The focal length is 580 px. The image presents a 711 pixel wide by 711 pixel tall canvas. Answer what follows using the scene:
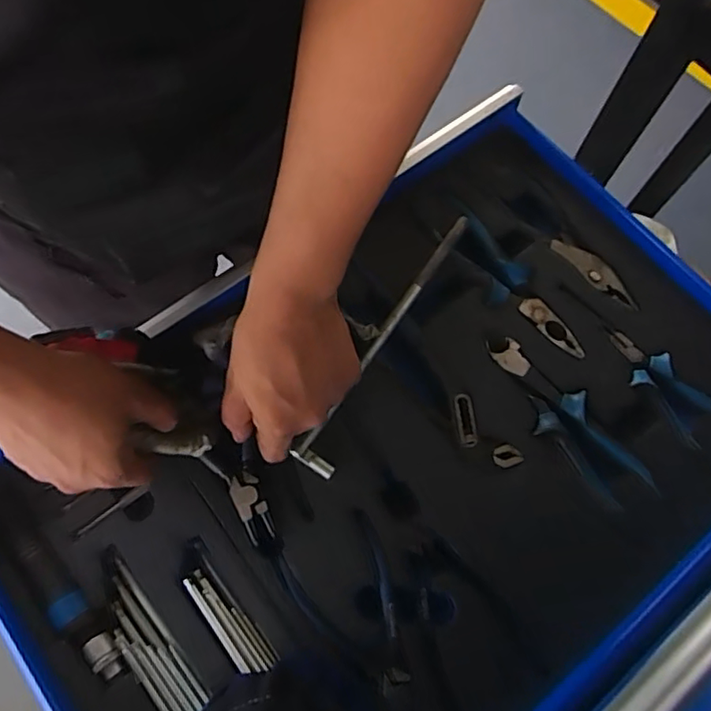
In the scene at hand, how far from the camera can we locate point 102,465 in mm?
373

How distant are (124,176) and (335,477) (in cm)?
25.4

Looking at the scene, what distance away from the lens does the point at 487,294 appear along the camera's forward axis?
0.501m

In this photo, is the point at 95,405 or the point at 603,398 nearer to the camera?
the point at 95,405

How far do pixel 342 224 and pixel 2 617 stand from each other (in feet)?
1.154

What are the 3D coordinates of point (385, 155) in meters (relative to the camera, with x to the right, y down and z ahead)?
(0.017, -0.110, 0.320)

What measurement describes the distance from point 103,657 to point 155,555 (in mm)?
74

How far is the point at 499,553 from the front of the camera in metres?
0.440

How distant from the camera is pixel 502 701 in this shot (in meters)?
0.397

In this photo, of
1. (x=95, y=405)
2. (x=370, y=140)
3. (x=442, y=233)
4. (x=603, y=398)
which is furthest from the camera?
(x=442, y=233)

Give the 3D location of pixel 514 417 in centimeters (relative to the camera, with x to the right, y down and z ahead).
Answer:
(12.9, 5.1, 46.8)

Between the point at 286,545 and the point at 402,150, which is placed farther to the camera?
the point at 286,545

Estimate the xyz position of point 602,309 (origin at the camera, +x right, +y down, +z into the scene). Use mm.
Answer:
(218, -40, 504)

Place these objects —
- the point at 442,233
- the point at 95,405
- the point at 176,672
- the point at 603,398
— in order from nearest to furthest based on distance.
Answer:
1. the point at 95,405
2. the point at 176,672
3. the point at 603,398
4. the point at 442,233

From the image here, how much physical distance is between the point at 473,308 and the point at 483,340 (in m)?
0.030

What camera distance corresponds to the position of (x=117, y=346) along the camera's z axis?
1.340ft

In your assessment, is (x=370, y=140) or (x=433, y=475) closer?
(x=370, y=140)

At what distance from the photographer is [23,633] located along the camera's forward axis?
1.318 feet

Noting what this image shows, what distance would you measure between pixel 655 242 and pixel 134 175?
0.431 m

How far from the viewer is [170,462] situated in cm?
45.1

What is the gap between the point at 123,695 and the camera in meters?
0.402

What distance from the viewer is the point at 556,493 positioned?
1.467ft

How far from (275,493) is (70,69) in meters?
0.304
